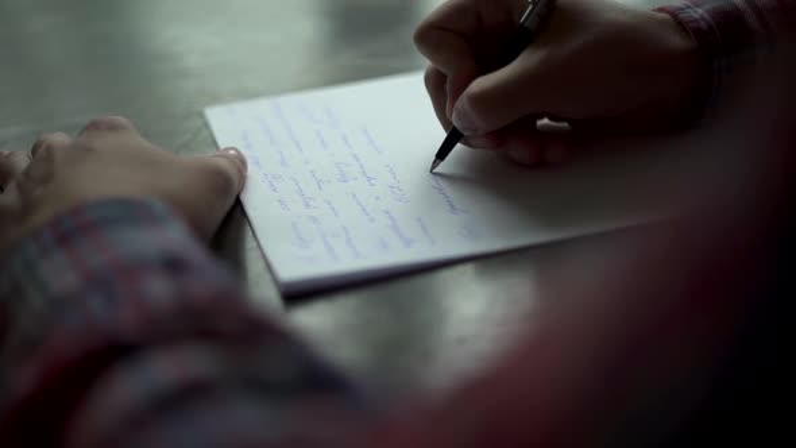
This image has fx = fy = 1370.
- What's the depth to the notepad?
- 22.4 inches
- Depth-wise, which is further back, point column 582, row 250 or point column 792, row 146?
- point column 582, row 250
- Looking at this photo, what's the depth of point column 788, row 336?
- 17.2 inches
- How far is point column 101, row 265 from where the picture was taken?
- 17.8 inches
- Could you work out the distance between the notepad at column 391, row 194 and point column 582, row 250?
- 3.6 inches
